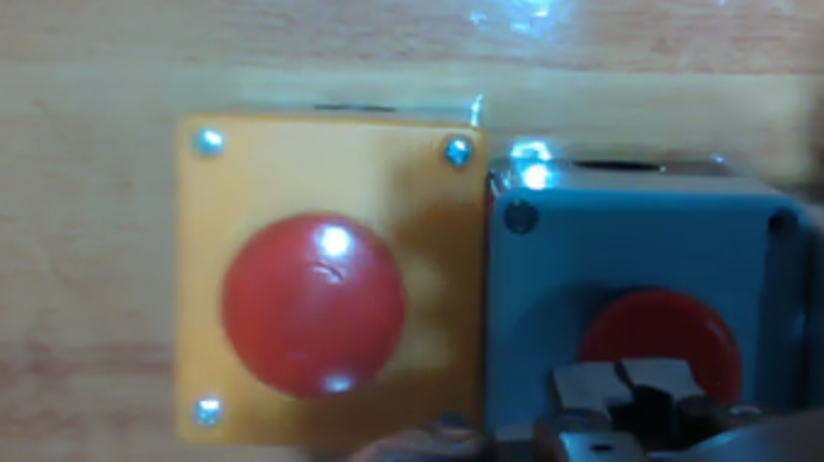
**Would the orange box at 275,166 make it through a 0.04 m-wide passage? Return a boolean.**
False

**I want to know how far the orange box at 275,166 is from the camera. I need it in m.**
0.254 m

